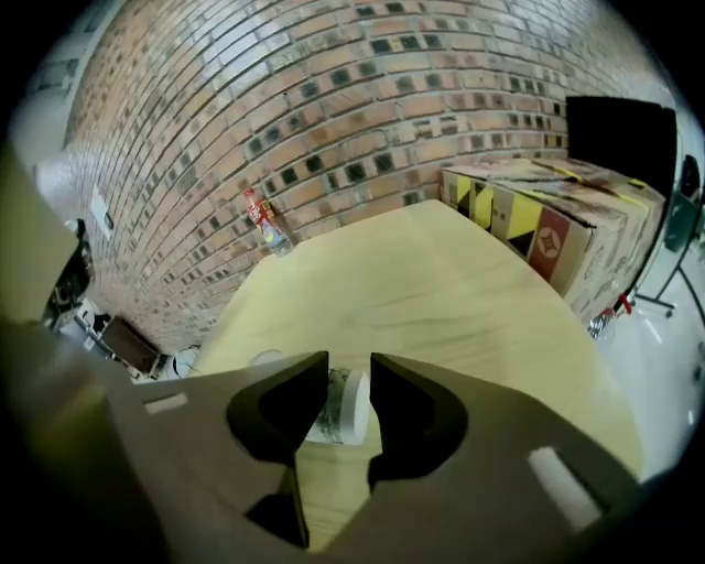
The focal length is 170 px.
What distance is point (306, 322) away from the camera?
0.22 m

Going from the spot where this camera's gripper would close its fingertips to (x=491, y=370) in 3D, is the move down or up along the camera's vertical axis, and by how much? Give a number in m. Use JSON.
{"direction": "down", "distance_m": 0.020}

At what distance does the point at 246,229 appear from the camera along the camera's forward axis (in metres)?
0.46

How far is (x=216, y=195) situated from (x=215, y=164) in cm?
9.1

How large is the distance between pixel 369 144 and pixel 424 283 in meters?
0.34

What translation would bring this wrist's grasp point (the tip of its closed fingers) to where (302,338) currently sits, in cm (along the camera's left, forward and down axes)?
(5.5, 9.0, 2.5)

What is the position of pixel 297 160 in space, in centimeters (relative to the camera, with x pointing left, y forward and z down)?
(13.1, 34.4, -28.3)

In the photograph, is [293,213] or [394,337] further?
[293,213]

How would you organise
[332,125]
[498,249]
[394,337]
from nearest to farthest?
[394,337], [498,249], [332,125]

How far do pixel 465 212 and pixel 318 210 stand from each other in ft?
1.15

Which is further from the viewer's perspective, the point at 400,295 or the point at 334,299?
the point at 334,299

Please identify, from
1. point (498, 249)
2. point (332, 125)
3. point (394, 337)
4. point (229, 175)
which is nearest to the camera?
point (394, 337)

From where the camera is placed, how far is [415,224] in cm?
31.7

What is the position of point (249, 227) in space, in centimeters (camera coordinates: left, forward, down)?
(31.5, 45.3, -15.2)

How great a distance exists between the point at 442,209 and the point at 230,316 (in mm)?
516

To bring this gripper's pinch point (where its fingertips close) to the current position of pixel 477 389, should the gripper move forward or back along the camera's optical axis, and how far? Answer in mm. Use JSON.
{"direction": "back", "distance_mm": 57}

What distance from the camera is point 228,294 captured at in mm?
641

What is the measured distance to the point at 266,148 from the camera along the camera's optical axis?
0.32m

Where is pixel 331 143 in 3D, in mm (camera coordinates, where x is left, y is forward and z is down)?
(49, 323, -308)

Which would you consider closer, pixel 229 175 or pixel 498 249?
pixel 498 249

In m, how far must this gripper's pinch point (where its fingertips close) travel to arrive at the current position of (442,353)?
0.09

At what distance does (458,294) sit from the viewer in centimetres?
16.1

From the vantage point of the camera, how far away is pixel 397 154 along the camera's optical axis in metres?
0.33

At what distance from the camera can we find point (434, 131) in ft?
0.95

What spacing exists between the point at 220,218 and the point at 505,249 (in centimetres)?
68.7

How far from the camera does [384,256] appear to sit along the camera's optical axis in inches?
10.57

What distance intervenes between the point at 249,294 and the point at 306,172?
0.33 m
